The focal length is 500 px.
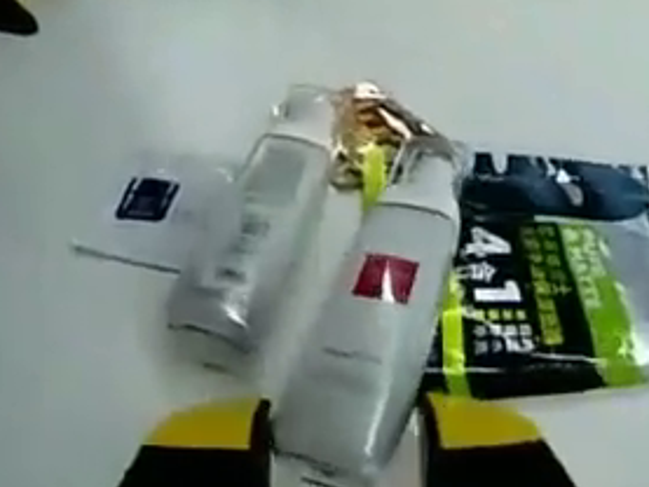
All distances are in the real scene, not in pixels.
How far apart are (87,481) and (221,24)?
29.4cm

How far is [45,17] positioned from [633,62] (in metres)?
0.481

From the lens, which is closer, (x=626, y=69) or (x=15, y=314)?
(x=15, y=314)

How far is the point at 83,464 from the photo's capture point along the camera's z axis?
120mm

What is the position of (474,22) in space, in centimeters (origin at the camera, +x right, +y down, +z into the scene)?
(11.3, -16.5, 33.2)

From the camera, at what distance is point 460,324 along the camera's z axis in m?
0.154

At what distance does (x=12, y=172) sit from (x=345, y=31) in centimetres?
22.4

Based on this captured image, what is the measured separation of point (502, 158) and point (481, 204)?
0.036m

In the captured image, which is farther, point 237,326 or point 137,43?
point 137,43

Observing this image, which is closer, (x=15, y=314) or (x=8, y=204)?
(x=15, y=314)

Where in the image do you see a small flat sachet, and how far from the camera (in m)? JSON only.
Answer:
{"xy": [144, 202], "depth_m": 0.190}

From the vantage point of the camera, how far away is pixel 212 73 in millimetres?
264

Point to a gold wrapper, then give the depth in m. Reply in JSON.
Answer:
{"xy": [361, 113], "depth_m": 0.236}

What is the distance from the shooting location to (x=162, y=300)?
161 millimetres

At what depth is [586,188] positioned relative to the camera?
0.199 metres

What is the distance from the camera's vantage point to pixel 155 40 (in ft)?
0.963

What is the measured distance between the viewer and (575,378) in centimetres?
13.9

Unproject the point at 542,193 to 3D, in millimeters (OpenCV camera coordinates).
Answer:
(92, -20, 194)

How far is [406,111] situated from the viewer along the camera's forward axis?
0.241 m

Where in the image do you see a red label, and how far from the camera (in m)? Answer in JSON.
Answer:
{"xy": [387, 277], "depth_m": 0.132}
